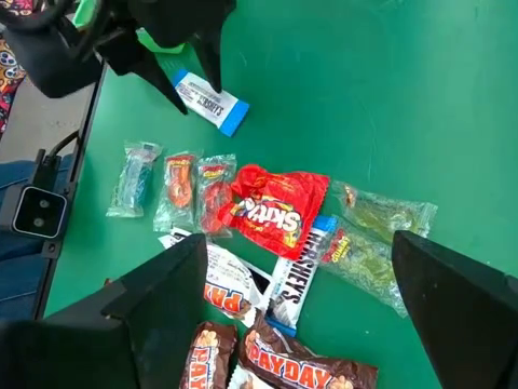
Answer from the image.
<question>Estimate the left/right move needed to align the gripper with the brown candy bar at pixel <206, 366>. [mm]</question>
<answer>50 to the left</answer>
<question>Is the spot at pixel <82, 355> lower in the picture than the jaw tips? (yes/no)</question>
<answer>yes</answer>
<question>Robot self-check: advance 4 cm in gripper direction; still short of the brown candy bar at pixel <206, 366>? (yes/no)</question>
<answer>yes</answer>
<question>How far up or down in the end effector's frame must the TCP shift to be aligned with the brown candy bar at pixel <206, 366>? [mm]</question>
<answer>137 down</answer>
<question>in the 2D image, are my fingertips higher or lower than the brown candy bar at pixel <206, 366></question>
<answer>higher</answer>
